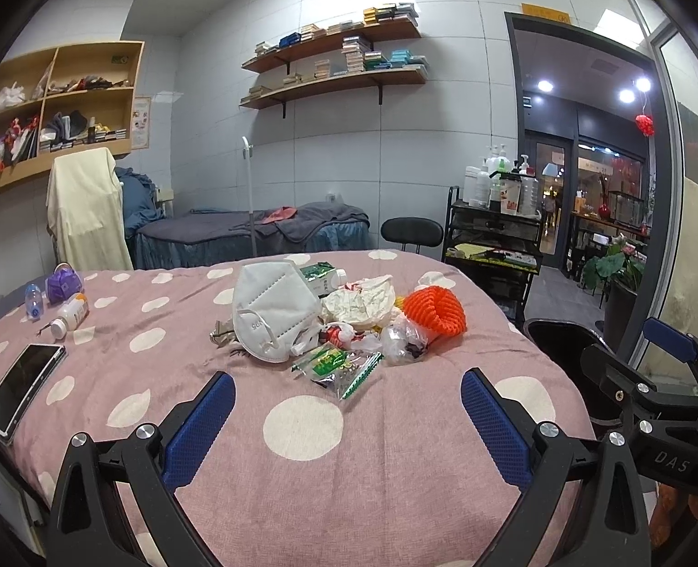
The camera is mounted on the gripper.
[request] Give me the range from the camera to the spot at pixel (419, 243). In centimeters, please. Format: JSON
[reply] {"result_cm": 128.0}
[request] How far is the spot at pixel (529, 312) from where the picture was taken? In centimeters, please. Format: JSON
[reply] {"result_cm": 222.3}
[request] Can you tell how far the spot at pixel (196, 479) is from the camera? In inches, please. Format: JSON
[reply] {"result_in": 5.9}
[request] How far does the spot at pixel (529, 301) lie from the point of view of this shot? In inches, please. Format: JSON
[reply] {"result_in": 96.4}
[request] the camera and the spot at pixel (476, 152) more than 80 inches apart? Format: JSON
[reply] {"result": false}
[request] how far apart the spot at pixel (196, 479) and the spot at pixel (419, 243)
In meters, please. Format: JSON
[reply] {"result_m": 1.261}
